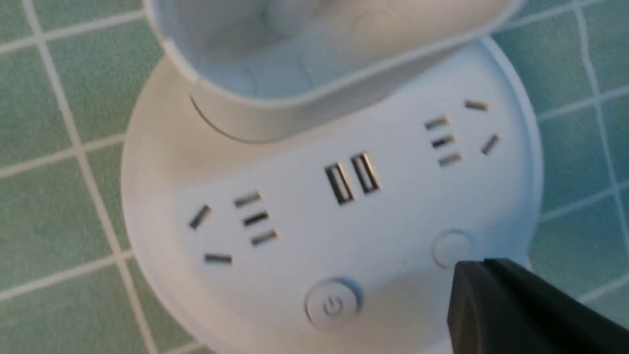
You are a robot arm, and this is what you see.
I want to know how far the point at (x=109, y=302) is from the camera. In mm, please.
147 mm

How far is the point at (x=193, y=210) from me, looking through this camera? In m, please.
0.121 m

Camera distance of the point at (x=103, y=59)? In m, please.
0.146 m

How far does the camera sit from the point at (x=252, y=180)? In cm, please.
12.4 cm

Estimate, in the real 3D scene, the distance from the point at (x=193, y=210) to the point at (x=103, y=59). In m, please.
0.064 m

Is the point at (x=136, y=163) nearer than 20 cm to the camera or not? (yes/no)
yes

